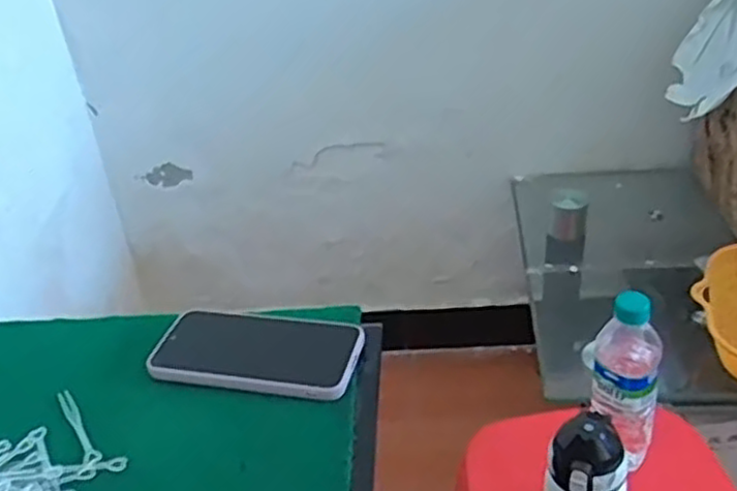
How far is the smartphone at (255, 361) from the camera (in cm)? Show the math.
Edges: (158, 342), (357, 365)
Real size across the view ≈ 15.5 cm
Apparent size = √((357 − 158)² + (365 − 342)²) = 200 px
Focal length ≈ 740 px
Depth = focal length × real size / apparent size = 740 × 15.5 / 200 = 57.4 cm
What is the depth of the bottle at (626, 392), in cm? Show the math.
Edges: (647, 295), (628, 470)
Real size across the view ≈ 18.8 cm
Apparent size = √((647 − 628)² + (470 − 295)²) = 176 px
Depth = focal length × real size / apparent size = 740 × 18.8 / 176 = 79.0 cm
